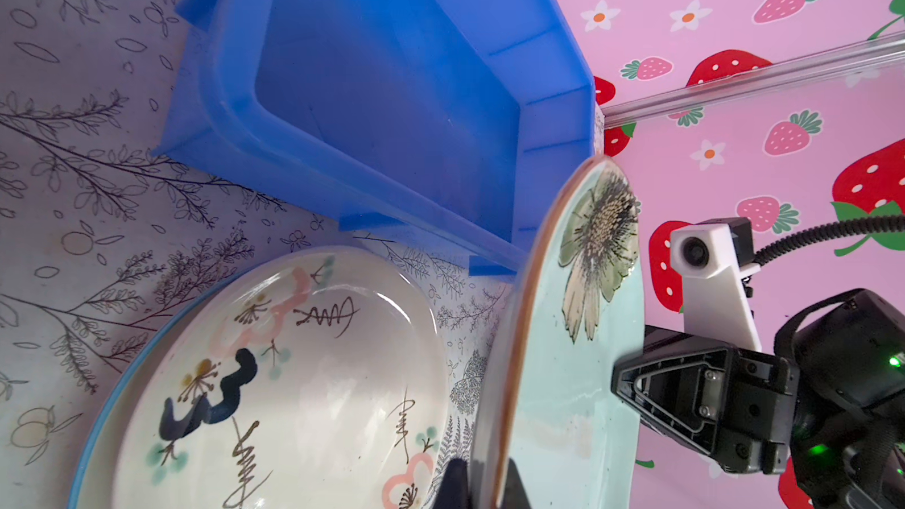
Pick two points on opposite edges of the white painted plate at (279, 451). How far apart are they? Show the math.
Real size ≈ 19.5 cm
Opposite edges: (133, 415), (446, 415)
Apparent size = 446 - 133 = 313 px
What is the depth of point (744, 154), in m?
0.76
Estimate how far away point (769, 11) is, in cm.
62.5
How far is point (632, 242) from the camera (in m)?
0.21
